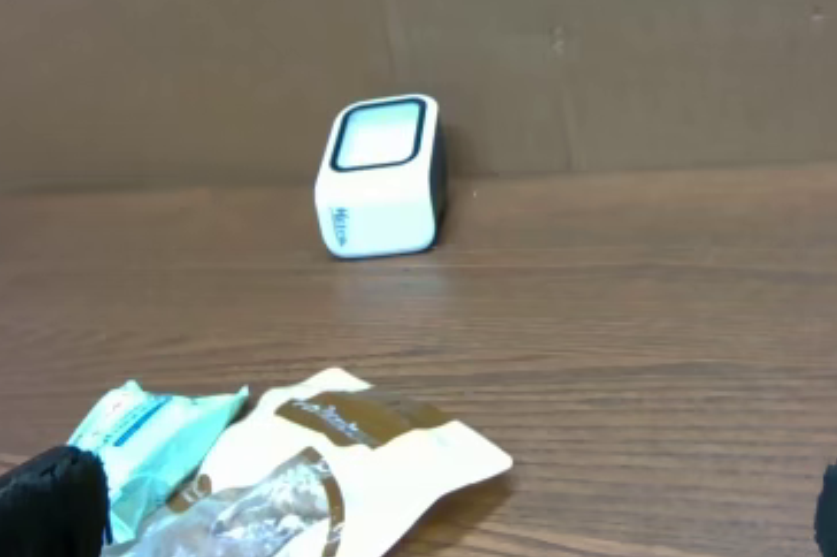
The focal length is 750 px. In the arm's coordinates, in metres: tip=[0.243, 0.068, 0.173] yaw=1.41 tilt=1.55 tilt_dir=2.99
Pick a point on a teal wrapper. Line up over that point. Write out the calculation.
Teal wrapper: pixel (148, 433)
Spot straight below the gripper: below the image
Gap right in the image ≈ -0.193 m
Gap up in the image ≈ 0.215 m
Image right, in the arm's axes = (cos(yaw), sin(yaw)) = (cos(1.41), sin(1.41)) = (0.160, 0.987)
Image up, in the arm's axes = (-sin(yaw), cos(yaw)) = (-0.987, 0.160)
Move = gap right · image right + gap up · image up = -0.193 · (0.160, 0.987) + 0.215 · (-0.987, 0.160) = (-0.243, -0.156) m
New position = tip + move = (0.243, 0.068) + (-0.243, -0.156) = (0.000, -0.088) m
Distance to move = √((-0.243)² + (-0.156)²) = 0.289 m
Already lined up (within 0.02 m)? 0.289 ≥ 0.02, so no
